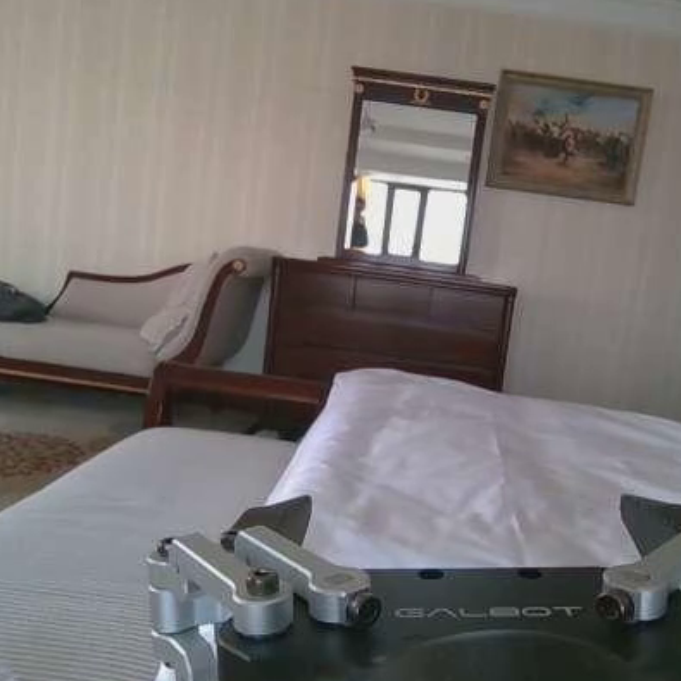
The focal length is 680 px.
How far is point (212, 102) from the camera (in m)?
3.506
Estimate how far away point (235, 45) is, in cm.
347.1
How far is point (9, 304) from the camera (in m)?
3.173
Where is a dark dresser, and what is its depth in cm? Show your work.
Location: (345, 314)
Opposite edges: (269, 314), (508, 334)
Size in pixels = √((508 − 269)² + (334 − 314)²) = 240 px
True size ≈ 112.4 cm
Depth = focal length × true size / size in pixels = 680 × 112.4 / 240 = 318.5 cm
